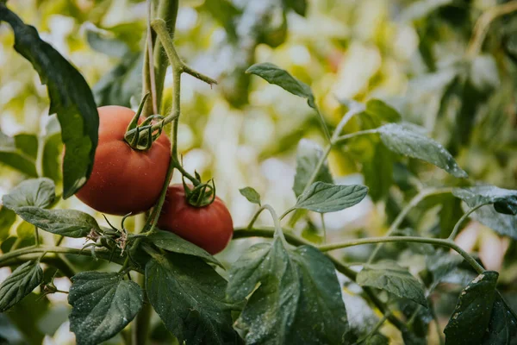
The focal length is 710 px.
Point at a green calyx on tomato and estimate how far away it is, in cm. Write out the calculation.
Location: (143, 129)
Endpoints: (137, 149), (148, 92)
Size in pixels = sqrt((148 - 137)**2 + (149 - 92)**2) = 58 px
Real size ~ 3.5 cm
Distance from the camera = focal length * real size / size in pixels = 710 * 3.5 / 58 = 42.8 cm
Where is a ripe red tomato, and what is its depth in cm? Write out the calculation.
Location: (124, 167)
Endpoints: (123, 214), (125, 107)
Size in pixels = sqrt((125 - 123)**2 + (214 - 107)**2) = 107 px
Real size ~ 6.5 cm
Distance from the camera = focal length * real size / size in pixels = 710 * 6.5 / 107 = 43.1 cm
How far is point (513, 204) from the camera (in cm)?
49.2
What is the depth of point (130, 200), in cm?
43.6
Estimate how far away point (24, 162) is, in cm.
58.9
